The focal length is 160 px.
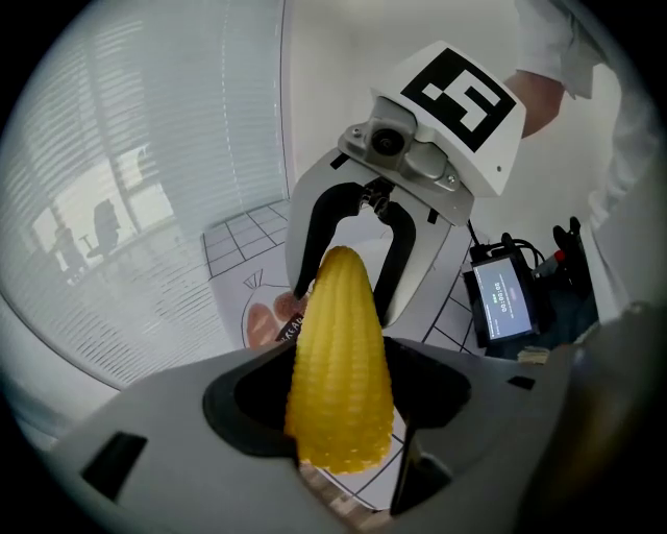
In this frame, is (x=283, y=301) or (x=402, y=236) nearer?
(x=402, y=236)

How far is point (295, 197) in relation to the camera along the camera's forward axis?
103mm

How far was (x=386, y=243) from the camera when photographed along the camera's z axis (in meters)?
0.322

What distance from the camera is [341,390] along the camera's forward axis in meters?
0.053

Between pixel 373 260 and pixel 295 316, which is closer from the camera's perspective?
pixel 295 316

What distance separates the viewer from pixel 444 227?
0.093m

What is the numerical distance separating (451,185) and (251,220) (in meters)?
0.433

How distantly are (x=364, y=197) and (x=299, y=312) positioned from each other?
16.2 cm

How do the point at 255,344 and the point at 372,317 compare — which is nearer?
the point at 372,317

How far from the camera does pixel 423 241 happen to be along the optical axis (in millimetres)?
95

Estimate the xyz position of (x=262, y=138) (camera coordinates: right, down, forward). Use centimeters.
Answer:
(-20.8, -35.6, 34.7)

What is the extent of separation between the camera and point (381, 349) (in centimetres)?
7.5

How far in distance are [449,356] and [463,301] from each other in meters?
0.231

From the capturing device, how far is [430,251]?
3.74 inches

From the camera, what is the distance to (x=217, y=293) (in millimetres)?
215

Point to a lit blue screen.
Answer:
[501,297]

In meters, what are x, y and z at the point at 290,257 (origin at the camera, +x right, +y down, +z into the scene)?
(-0.032, -0.005, 0.108)

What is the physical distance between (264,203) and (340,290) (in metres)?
0.482
